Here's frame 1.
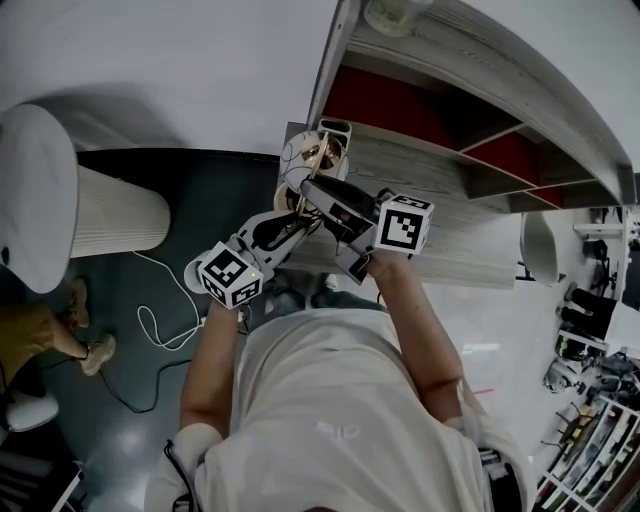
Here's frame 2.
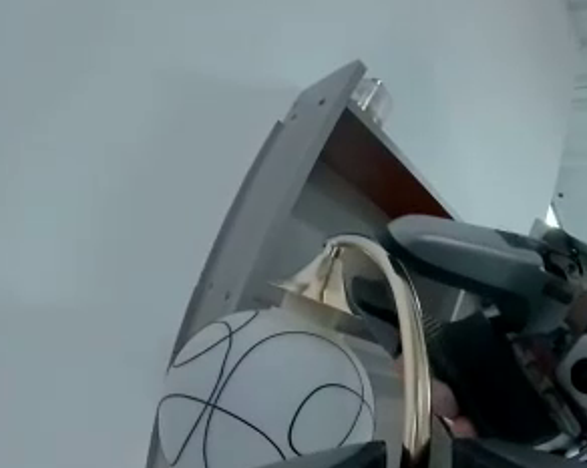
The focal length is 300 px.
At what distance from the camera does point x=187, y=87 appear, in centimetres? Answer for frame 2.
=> 36.6 cm
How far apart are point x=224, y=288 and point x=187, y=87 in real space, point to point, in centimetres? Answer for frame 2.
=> 23.4 cm
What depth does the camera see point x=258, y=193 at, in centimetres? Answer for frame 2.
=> 34.9 cm
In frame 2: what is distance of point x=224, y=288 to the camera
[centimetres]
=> 31.4 cm
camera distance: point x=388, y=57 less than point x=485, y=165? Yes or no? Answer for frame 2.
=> Yes
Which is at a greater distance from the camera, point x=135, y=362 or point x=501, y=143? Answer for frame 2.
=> Point x=501, y=143
